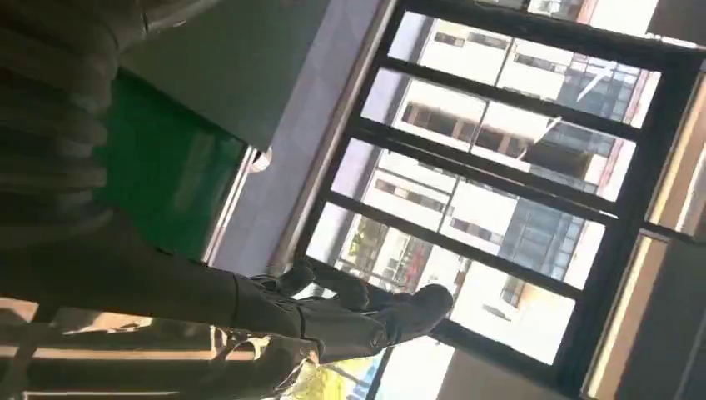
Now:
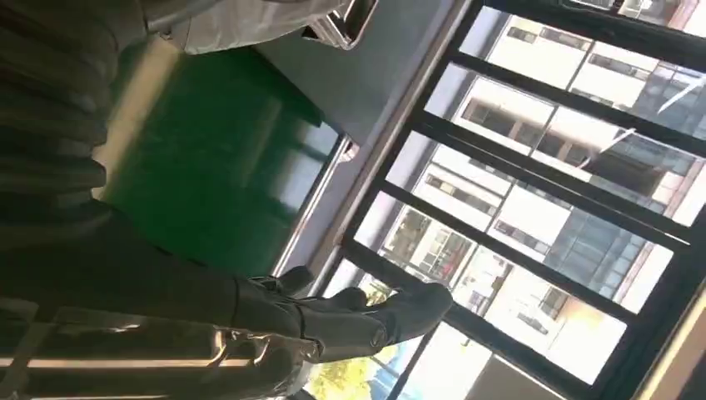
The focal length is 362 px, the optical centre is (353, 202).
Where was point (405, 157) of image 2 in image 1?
[350, 165]
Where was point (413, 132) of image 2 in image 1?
[353, 140]
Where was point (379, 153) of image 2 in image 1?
[321, 164]
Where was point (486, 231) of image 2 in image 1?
[439, 230]
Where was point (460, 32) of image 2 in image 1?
[387, 38]
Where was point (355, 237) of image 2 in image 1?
[308, 253]
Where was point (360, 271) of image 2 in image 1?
[318, 287]
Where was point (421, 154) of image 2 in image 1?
[366, 161]
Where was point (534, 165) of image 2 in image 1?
[475, 160]
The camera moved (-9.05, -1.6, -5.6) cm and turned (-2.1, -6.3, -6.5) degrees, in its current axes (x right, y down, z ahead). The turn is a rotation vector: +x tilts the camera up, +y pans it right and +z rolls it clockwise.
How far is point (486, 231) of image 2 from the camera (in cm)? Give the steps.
Same point in image 1: (439, 230)
Lens distortion: small
Corrected for the turn = (439, 230) rotated by (2.1, 6.3, 6.5) degrees = (479, 230)
Shift in x = 479 - 486 = -7 px, too small to triangulate
Depth by eye ≈ 278.5 cm
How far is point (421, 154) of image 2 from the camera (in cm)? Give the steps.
Same point in image 1: (366, 161)
Lens distortion: small
Corrected for the turn = (366, 161) rotated by (2.1, 6.3, 6.5) degrees = (412, 151)
Shift in x = 412 - 421 = -9 px, too small to triangulate
Depth by eye ≈ 294.0 cm
